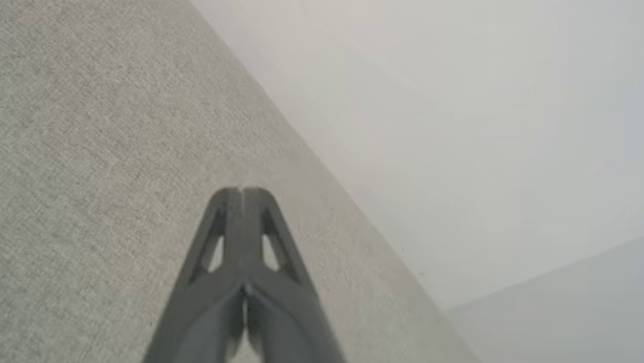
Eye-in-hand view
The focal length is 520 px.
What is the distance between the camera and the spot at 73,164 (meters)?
0.211 meters
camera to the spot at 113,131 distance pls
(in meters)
0.240 meters
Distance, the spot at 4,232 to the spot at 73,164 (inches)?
1.8 inches
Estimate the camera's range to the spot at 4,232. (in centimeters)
17.4 centimeters
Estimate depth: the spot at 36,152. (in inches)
7.8 inches
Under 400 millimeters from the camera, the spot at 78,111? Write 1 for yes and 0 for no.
1
